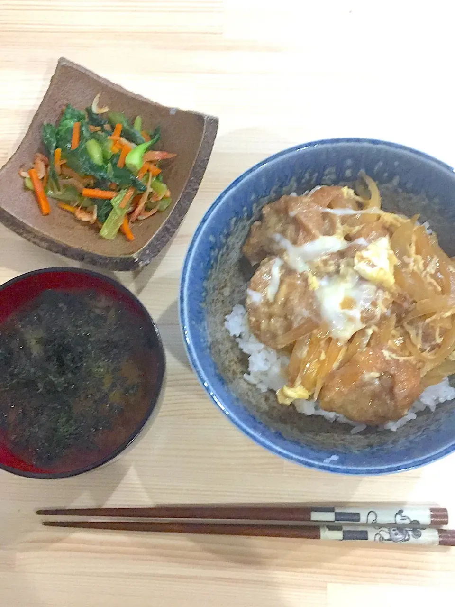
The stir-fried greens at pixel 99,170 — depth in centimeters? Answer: Looks like 39.2 centimeters.
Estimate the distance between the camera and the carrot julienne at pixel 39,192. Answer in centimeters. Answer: Approximately 38.6 centimeters.
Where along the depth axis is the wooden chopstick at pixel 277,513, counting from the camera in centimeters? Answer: Roughly 35.9 centimeters.
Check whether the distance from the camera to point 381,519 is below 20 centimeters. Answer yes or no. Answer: no
